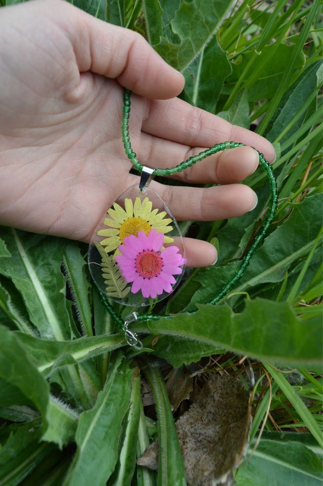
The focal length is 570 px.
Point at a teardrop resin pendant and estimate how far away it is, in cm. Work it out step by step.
Location: (137, 250)
Edges: (134, 305), (137, 186)
Apparent size = sqrt((137 - 134)^2 + (305 - 186)^2) = 119 px
True size ≈ 6.0 cm
Depth = focal length * true size / apparent size = 570 * 6.0 / 119 = 28.7 cm
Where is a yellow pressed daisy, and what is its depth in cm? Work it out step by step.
Location: (133, 223)
Edges: (98, 231), (166, 214)
Apparent size = sqrt((166 - 98)^2 + (231 - 214)^2) = 70 px
True size ≈ 3.5 cm
Depth = focal length * true size / apparent size = 570 * 3.5 / 70 = 28.5 cm
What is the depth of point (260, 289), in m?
0.294
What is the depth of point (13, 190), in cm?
28.4
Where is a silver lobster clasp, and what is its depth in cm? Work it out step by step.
Location: (131, 333)
Edges: (128, 315), (135, 349)
Apparent size = sqrt((135 - 128)^2 + (349 - 315)^2) = 35 px
True size ≈ 1.7 cm
Depth = focal length * true size / apparent size = 570 * 1.7 / 35 = 27.7 cm
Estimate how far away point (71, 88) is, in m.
0.270
